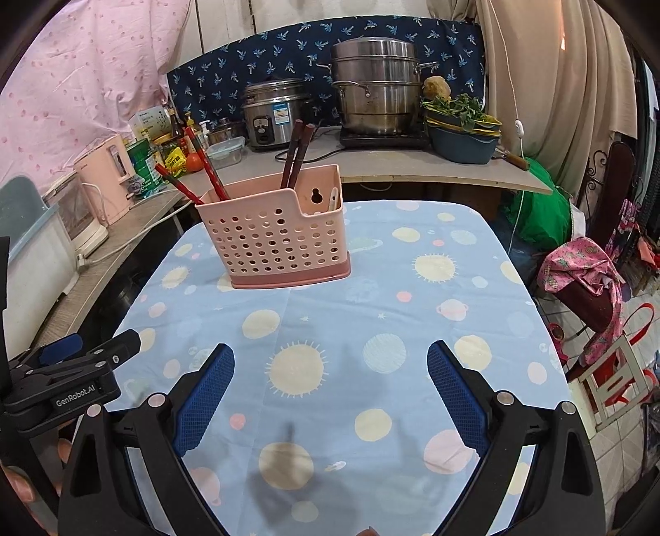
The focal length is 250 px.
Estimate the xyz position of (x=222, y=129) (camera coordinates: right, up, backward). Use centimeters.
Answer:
(-46.4, 63.0, -88.6)

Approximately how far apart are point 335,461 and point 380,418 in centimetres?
6.1

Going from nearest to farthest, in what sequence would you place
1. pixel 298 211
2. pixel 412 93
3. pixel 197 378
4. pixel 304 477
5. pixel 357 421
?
1. pixel 197 378
2. pixel 304 477
3. pixel 357 421
4. pixel 298 211
5. pixel 412 93

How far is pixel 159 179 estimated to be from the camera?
2.345ft

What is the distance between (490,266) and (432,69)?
36.12 inches

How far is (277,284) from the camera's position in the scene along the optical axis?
0.36m

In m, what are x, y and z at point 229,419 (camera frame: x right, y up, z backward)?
(-0.111, -0.153, -0.229)

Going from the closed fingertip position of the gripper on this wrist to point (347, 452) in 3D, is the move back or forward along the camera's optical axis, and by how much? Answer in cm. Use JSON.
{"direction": "forward", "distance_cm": 6.7}

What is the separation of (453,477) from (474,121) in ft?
2.34

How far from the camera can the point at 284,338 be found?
0.30m

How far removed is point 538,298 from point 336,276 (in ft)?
4.36

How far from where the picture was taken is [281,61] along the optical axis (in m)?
0.77

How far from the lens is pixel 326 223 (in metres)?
0.31

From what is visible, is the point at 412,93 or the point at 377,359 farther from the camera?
the point at 412,93

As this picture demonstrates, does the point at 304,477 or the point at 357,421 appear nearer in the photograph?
the point at 304,477

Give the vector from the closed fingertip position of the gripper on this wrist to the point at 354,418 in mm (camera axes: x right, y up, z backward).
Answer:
(21, -101, -91)

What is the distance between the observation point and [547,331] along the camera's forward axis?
0.25 meters

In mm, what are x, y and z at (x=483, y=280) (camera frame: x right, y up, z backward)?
(220, -5, -325)

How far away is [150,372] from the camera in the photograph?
0.899 feet

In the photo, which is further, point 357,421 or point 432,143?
point 432,143

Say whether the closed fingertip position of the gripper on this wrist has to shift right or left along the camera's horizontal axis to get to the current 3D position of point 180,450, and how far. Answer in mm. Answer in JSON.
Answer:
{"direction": "left", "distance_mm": 49}

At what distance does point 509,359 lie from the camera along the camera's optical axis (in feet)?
0.76

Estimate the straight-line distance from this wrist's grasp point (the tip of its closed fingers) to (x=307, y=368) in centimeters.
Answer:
15.6

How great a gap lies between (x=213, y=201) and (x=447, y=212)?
43.1 cm

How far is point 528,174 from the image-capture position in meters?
0.58

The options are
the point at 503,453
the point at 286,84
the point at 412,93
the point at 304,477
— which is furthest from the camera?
the point at 286,84

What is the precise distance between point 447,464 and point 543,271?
0.82 m
